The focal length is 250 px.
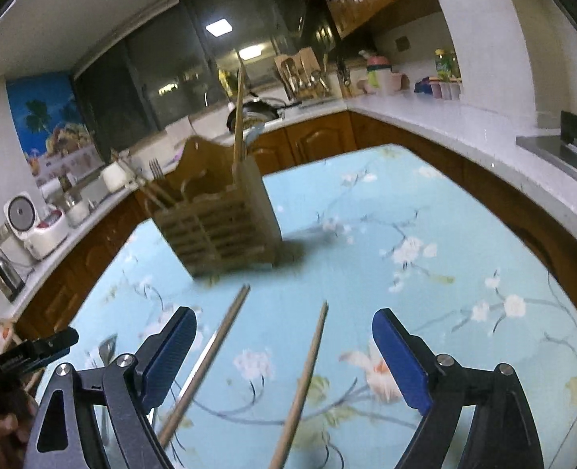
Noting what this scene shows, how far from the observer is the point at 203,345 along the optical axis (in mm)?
241

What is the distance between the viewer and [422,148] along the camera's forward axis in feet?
1.816

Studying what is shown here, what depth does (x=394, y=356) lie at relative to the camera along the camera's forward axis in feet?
0.267

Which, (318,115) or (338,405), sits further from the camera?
(318,115)

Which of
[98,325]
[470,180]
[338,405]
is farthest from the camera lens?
[470,180]

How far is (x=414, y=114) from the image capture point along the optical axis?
0.610 meters

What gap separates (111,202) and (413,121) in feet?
5.138

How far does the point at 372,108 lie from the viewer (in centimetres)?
85.8

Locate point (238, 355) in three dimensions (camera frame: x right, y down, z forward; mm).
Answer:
(-49, 120, 219)

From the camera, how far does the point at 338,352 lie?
0.626ft

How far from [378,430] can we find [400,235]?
0.226 m

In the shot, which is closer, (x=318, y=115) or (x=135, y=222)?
(x=318, y=115)

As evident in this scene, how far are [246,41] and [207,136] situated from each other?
2.857 ft

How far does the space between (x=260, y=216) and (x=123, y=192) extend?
1.507 meters

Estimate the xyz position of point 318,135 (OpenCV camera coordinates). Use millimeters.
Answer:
(166, -543, 1263)

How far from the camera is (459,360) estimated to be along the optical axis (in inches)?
5.50

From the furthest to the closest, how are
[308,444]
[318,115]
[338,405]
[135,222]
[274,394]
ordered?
1. [135,222]
2. [318,115]
3. [274,394]
4. [338,405]
5. [308,444]

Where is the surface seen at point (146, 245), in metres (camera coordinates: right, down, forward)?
(-0.353, 0.026, 0.537)

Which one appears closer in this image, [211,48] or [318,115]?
[318,115]

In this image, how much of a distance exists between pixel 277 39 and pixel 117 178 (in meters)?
1.651

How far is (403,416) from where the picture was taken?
0.125 m

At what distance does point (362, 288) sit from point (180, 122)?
1.932m

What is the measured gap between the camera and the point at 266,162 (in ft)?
4.352
